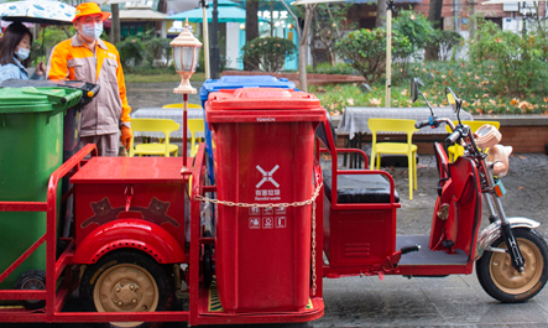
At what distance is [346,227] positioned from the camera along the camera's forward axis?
4.60m

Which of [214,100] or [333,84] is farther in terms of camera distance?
[333,84]

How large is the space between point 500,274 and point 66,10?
673cm

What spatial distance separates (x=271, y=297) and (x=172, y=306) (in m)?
0.70

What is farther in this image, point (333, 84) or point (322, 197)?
point (333, 84)

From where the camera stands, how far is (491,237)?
4.82 m

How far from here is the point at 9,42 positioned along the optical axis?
20.5 feet

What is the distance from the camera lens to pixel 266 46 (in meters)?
21.2

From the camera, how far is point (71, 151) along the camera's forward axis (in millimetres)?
4964

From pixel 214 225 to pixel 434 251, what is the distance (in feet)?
5.24

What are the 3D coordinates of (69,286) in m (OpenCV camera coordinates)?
(-1.34, 0.80, 4.52)

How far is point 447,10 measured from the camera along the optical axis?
33.0m

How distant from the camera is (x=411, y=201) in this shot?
8132 mm

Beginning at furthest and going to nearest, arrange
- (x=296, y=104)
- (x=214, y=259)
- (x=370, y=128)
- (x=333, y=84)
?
(x=333, y=84) > (x=370, y=128) > (x=214, y=259) > (x=296, y=104)

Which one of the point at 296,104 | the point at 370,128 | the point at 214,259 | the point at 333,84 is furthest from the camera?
the point at 333,84

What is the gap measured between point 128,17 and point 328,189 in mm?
29804

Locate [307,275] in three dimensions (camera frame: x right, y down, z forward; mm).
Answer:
(193, 645, 4039)

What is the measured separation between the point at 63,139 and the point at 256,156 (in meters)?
1.80

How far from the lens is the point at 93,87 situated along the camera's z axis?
513cm

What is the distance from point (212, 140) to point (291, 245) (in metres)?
0.99

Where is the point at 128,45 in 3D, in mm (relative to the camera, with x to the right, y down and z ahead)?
(-5685, -4624, 26655)

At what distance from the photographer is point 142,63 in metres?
27.5
